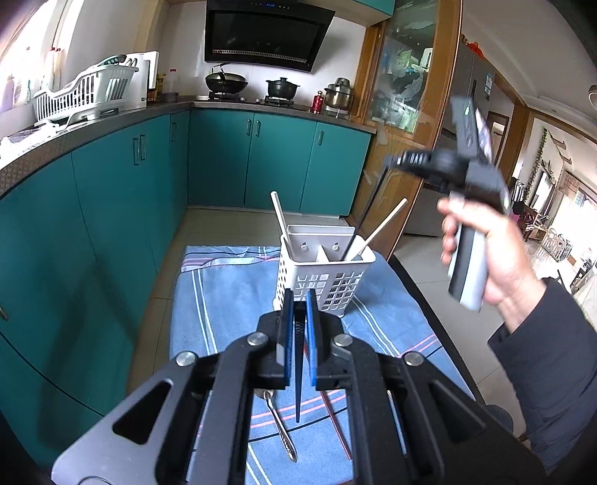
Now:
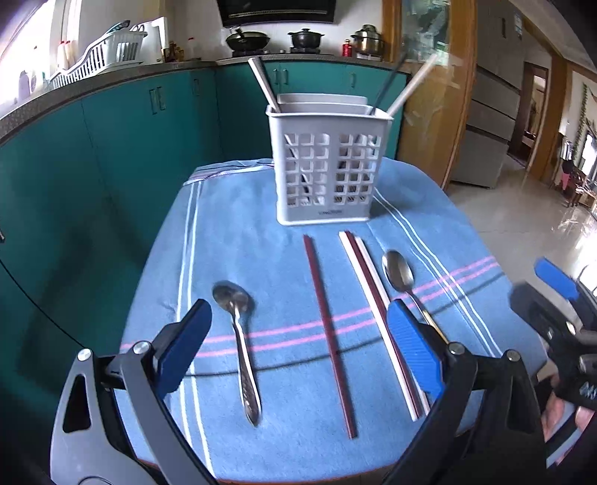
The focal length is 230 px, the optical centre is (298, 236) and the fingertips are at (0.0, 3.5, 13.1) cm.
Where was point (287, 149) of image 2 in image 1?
[297, 283]
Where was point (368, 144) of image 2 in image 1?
[353, 276]
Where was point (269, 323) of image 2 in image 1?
[289, 401]
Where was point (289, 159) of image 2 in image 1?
[297, 289]
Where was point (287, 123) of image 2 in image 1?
[302, 268]
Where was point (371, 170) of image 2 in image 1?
[352, 290]
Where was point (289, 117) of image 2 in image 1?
[304, 265]
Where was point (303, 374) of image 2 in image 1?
[315, 428]
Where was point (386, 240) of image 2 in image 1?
[356, 333]
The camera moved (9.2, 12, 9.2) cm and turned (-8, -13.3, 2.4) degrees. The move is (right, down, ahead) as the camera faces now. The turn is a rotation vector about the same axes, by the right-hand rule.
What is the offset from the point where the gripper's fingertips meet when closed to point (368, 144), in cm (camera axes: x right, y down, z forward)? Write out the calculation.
In image 1: (353, 276)
Lens distortion: too large to triangulate
Depth by eye ≈ 24.6 cm
Right of the camera ≈ 8.2 cm
Down from the camera ≈ -10.9 cm
From the fingertips = (right, down, depth) − fingertips = (8.2, -10.9, 24.6) − (0.0, 3.5, 13.1) = (8.2, -14.4, 11.5) cm
Between the fingers? no
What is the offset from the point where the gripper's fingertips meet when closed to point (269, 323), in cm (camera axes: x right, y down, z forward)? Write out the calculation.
In image 1: (289, 401)
Lens distortion: significant, but it mostly cancels in the depth
Corrected for the turn = (289, 401) rotated by (8, 13.3, -2.4) degrees = (347, 358)
Parallax in x = 347 − 269 = 78 px
Pixels from centre = 347 − 298 = 49 px
Depth = (focal length × move right − pixels from centre × move ahead) / parallax = (230 × 9.2 − 49 × 9.2) / 78 = (2116 − 450.8) / 78 = 1665.2 / 78 = 21.3 cm
Right of the camera ≈ -2.9 cm
Down from the camera ≈ 8.6 cm
From the fingertips = (right, down, depth) − fingertips = (-2.9, 8.6, 21.3) − (0.0, 3.5, 13.1) = (-2.9, 5.1, 8.2) cm
Between the fingers? no
